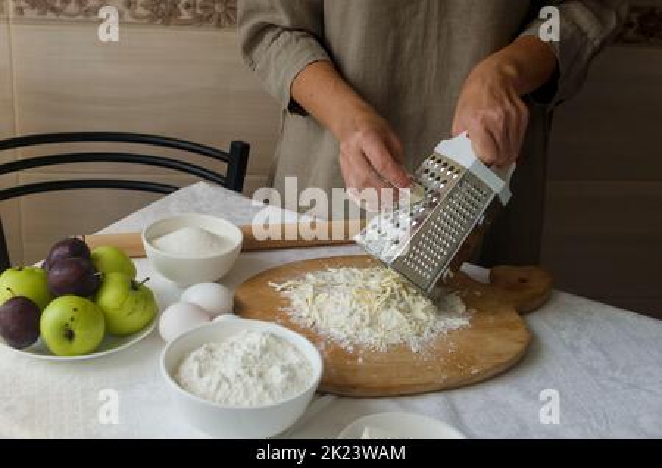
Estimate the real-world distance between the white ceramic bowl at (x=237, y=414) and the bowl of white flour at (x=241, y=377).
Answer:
Around 4.5 cm, point to point.
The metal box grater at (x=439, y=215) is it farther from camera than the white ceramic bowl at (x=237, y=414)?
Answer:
yes
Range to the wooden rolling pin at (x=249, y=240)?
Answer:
I'd say 163.5 cm.
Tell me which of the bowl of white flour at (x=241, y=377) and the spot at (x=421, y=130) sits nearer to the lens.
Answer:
The bowl of white flour at (x=241, y=377) is nearer.
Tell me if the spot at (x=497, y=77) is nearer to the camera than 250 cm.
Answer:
yes
